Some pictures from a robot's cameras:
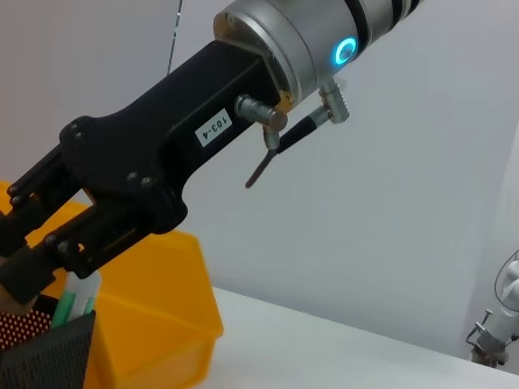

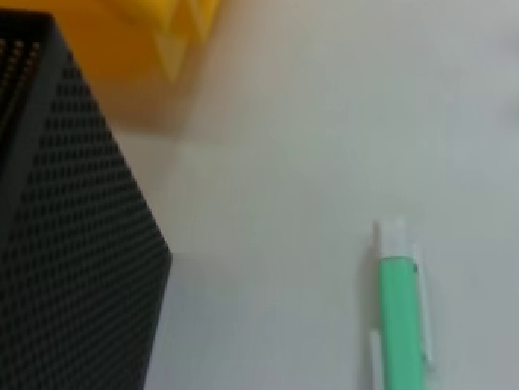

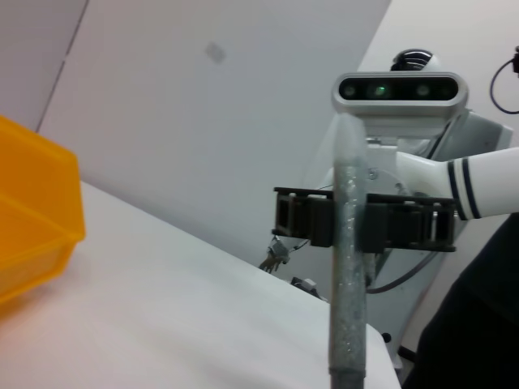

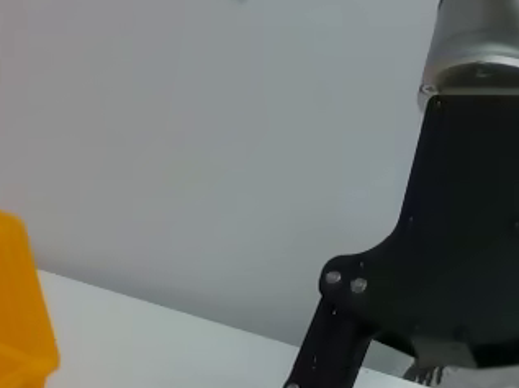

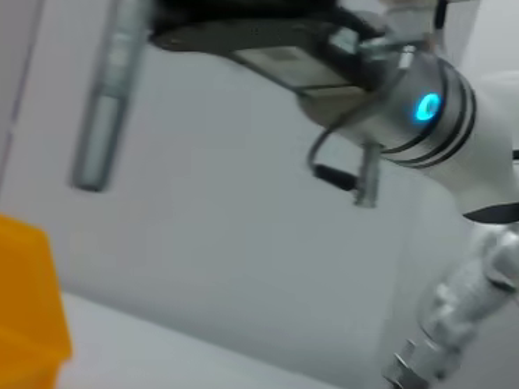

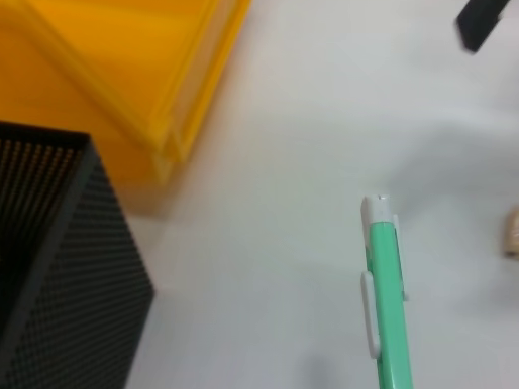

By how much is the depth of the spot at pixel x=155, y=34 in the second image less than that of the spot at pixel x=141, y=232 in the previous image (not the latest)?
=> 24.0 in
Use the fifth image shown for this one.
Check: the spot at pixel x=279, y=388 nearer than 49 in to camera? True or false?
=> true
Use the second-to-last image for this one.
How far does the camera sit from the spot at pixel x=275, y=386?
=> 28.2 in
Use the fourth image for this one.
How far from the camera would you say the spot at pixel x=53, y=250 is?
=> 32.4 in
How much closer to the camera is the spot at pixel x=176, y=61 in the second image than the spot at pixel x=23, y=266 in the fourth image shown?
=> 9.0 in
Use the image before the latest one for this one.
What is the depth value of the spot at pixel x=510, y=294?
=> 74.8 in
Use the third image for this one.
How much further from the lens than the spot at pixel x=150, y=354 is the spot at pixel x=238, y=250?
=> 14.7 in
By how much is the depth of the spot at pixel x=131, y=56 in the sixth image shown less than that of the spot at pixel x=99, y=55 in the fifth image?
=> 18.4 in
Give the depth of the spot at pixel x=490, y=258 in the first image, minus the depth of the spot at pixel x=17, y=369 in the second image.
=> 90.3 in
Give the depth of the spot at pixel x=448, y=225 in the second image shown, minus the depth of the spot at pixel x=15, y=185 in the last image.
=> 1.4 in
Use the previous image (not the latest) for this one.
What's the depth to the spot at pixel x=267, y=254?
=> 31.8 in
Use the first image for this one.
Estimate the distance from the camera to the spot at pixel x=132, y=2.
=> 29.1 in
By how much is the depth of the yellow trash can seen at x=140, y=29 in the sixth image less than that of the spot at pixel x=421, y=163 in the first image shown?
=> 17.6 in
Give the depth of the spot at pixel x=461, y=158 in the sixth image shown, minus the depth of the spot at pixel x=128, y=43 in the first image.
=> -17.8 in
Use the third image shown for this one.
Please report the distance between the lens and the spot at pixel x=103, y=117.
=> 29.4 in
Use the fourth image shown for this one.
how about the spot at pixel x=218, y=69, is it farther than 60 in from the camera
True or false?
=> false
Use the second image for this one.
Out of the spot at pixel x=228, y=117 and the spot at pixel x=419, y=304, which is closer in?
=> the spot at pixel x=419, y=304
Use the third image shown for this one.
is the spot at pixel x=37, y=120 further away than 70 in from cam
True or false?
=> false
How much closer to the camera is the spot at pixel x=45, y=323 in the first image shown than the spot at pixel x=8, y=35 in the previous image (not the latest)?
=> 17.0 in
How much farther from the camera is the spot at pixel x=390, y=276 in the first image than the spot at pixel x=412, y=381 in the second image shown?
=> 23.9 in
